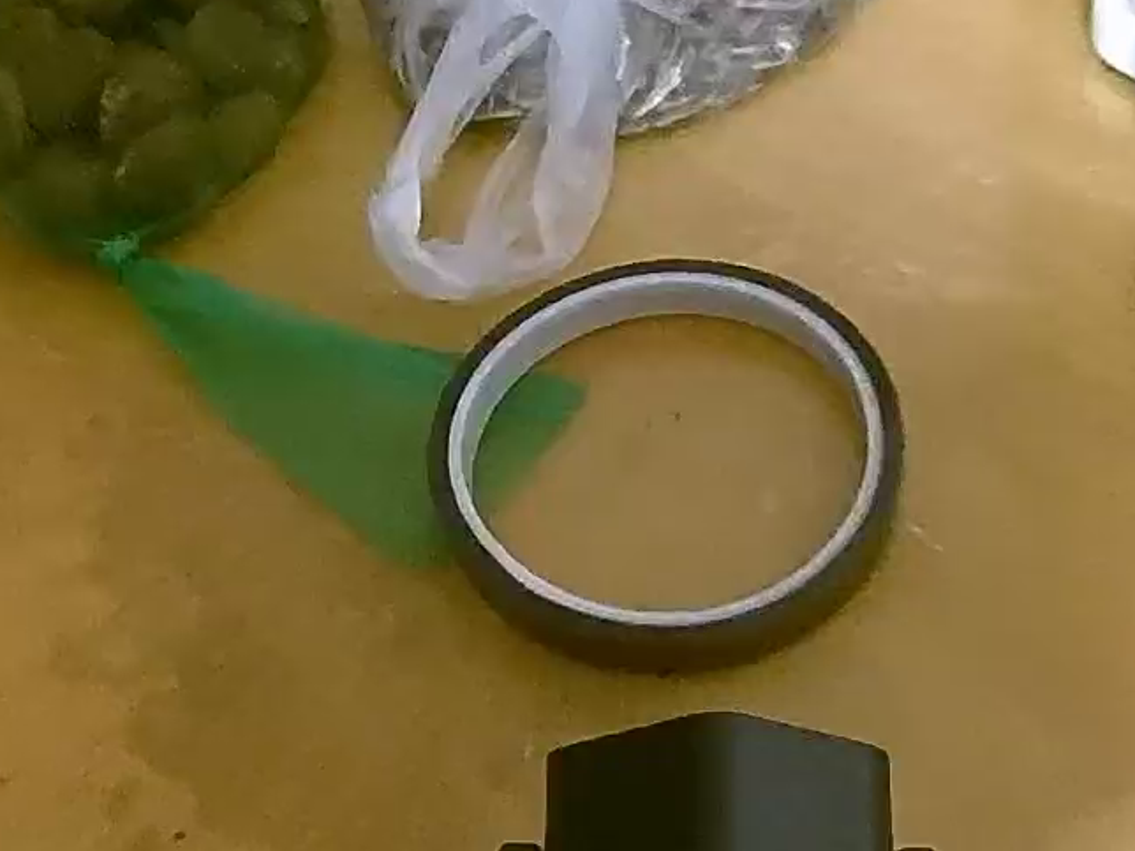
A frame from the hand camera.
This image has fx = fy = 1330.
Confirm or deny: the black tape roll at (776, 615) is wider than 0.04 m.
Yes
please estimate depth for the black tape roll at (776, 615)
Around 22.1 cm
